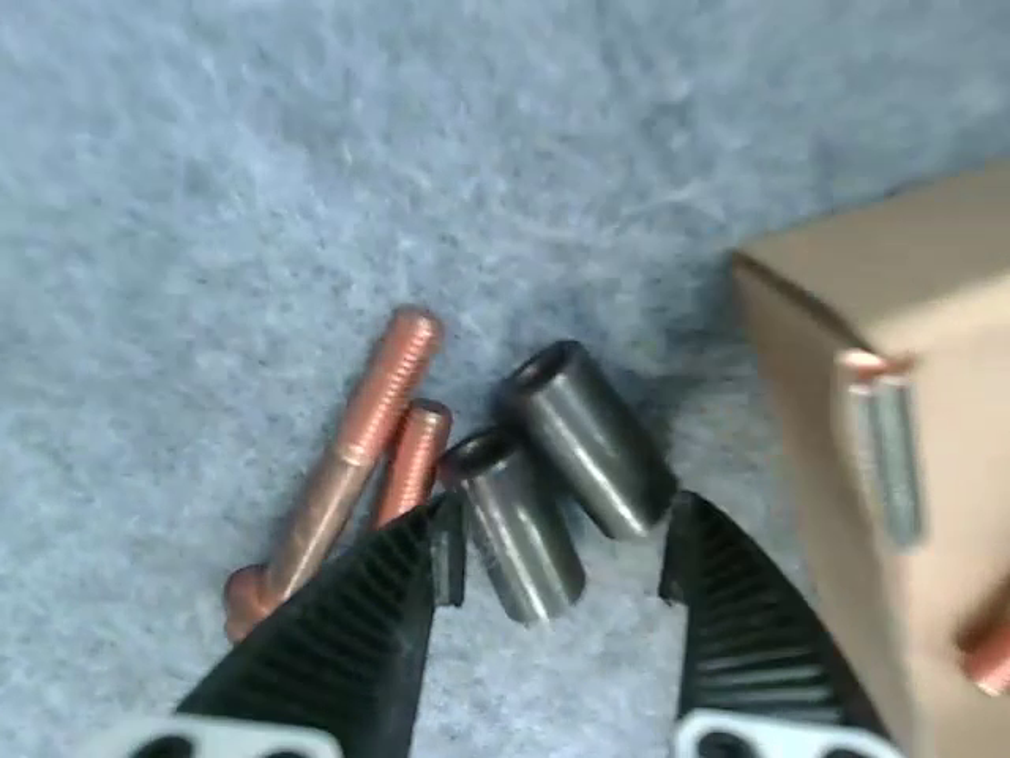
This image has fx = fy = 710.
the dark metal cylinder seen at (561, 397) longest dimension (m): 0.037
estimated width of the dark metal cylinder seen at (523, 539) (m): 0.017
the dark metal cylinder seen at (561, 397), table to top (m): 0.016
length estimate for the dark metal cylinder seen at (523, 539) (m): 0.037
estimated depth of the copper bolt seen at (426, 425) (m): 0.131
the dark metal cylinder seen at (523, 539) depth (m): 0.127
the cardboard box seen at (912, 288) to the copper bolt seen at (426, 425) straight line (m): 0.081
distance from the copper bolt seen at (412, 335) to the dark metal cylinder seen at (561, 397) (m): 0.028
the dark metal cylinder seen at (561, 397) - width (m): 0.016
